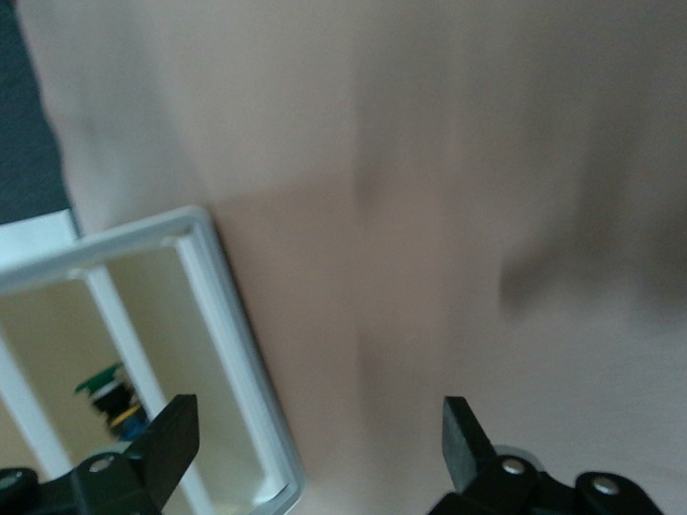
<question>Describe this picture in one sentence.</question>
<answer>A black two-fingered gripper is held over a pale surface, beside a white tray with dividers that has a small multicoloured item in one of its compartments.</answer>
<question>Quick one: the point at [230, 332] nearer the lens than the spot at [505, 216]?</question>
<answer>No.</answer>
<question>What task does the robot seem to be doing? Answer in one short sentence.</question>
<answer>It may be putting small items into a tray or taking them out, but one photo doesn't show which.</answer>
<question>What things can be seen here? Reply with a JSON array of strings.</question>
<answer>["black gripper fingers", "white divided tray", "small green, black, yellow and blue item", "pale surface", "dark teal area in the corner"]</answer>
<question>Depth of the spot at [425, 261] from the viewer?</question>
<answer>19.4 cm.</answer>
